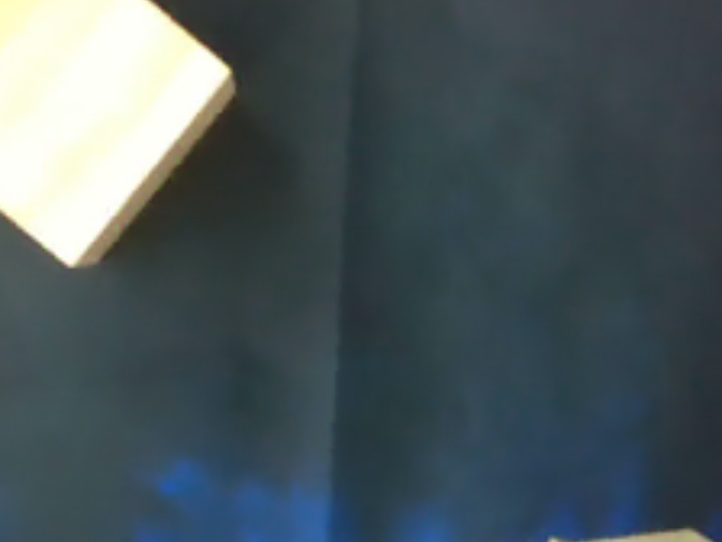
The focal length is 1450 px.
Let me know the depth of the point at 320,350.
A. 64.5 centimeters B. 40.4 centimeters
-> B
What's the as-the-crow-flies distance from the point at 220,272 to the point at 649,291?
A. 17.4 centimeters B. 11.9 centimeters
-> B
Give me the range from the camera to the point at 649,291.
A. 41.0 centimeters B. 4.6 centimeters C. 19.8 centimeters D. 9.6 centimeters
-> A
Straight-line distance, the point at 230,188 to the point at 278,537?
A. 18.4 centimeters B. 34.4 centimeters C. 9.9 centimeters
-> C
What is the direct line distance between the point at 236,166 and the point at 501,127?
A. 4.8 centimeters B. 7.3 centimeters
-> B
